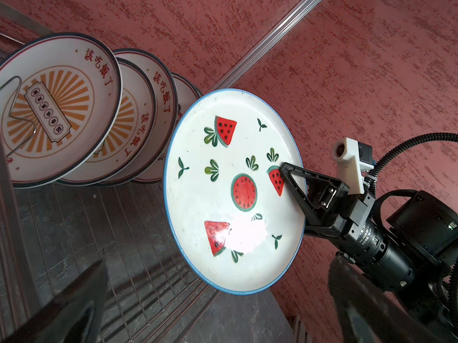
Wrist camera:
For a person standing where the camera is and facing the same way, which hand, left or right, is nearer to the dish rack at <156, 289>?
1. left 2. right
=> 1
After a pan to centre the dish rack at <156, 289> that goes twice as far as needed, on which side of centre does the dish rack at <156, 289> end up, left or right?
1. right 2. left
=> 1
